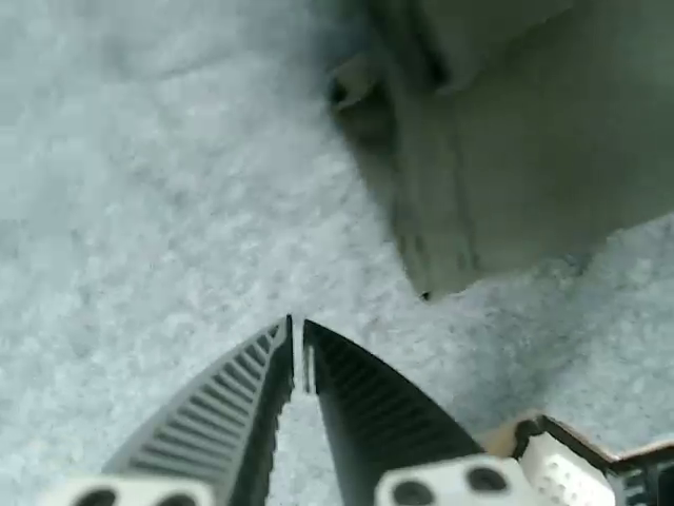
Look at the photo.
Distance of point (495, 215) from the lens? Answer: approximately 19.5 centimetres
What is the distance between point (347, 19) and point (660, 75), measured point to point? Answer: approximately 11.7 centimetres
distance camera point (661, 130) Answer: approximately 18.3 centimetres
